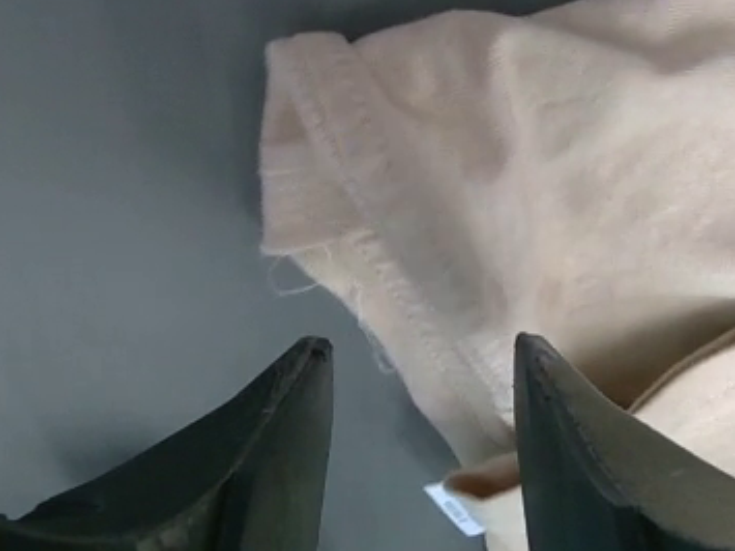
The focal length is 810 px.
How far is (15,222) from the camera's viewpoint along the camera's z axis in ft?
0.60

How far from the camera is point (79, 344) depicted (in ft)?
0.69

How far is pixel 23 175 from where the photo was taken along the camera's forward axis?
176 mm

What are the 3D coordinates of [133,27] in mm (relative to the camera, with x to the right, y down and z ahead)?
(-44, -46, 152)

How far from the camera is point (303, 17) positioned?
0.15 m

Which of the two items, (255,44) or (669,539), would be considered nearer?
(669,539)

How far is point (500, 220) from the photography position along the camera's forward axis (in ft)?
0.47

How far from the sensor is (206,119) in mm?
164

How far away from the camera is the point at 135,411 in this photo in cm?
22.6

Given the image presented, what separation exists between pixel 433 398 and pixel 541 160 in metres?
0.08

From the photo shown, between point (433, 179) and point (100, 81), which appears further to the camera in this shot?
point (100, 81)

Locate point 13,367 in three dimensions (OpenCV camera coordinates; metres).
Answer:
(-0.092, 0.024, 0.217)

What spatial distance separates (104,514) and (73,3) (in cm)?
10.9

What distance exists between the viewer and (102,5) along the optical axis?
0.490 ft

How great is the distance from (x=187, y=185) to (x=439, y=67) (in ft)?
0.21

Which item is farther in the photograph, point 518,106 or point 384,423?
point 384,423

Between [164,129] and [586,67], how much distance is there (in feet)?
0.28

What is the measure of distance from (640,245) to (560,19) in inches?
2.06

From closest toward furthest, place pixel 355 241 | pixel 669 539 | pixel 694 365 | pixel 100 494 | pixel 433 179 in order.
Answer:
1. pixel 669 539
2. pixel 100 494
3. pixel 433 179
4. pixel 355 241
5. pixel 694 365

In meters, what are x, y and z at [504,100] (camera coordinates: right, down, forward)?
(0.024, -0.031, 0.142)

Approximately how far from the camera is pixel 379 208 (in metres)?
0.14

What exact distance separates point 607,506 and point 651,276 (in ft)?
0.36

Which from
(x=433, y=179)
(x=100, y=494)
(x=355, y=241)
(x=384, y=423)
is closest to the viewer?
(x=100, y=494)
